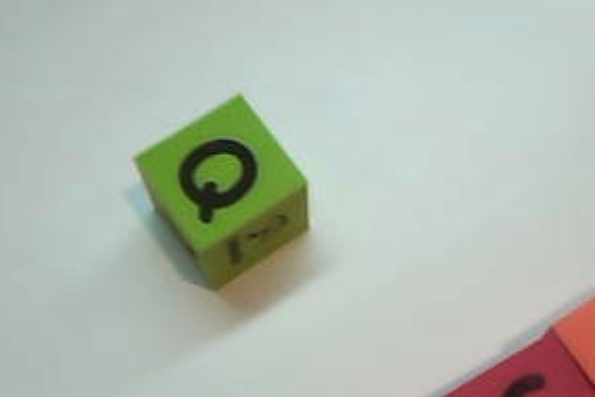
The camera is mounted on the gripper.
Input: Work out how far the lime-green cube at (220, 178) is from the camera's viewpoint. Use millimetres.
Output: I'd estimate 379 millimetres.
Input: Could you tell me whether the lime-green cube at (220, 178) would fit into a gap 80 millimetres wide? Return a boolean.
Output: True
